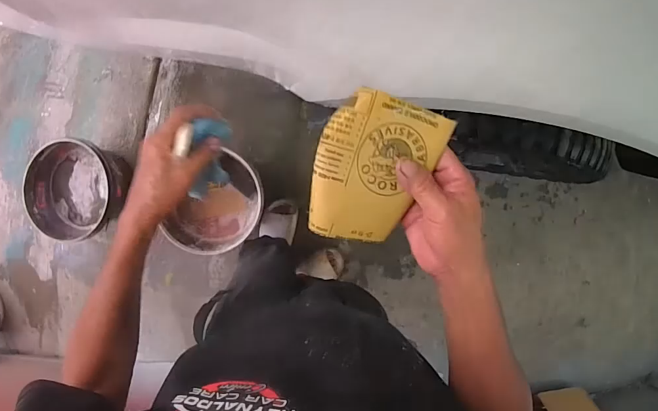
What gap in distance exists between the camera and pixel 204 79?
52.77 inches

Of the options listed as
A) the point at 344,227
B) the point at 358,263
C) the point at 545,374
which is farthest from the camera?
the point at 545,374

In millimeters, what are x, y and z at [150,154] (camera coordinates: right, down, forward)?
(-190, -55, 402)

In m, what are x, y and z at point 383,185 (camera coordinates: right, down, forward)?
(0.050, -0.018, 0.364)

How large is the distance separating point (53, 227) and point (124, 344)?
944 millimetres

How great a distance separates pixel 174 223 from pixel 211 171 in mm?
865

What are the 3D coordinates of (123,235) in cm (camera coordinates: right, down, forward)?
(-21.9, 3.2, 39.3)

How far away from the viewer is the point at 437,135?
0.348 meters

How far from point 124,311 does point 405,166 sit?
32.4 cm

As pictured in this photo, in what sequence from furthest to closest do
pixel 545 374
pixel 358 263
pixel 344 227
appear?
pixel 545 374 > pixel 358 263 > pixel 344 227

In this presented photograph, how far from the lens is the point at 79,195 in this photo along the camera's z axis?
3.883 ft

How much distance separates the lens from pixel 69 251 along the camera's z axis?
134.4 cm

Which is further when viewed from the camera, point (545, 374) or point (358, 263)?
point (545, 374)

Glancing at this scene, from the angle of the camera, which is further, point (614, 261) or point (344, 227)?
point (614, 261)

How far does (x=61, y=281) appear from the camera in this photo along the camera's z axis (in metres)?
1.363

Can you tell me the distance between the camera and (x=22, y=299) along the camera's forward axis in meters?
1.358

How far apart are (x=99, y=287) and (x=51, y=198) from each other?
1.038m

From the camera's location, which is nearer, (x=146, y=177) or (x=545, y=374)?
(x=146, y=177)

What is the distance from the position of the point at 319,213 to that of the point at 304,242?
1.160 meters

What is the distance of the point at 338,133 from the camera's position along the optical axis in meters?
0.338

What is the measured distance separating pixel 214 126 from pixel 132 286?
0.201 metres

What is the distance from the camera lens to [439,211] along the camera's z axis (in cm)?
34.0

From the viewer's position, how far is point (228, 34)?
0.531 m
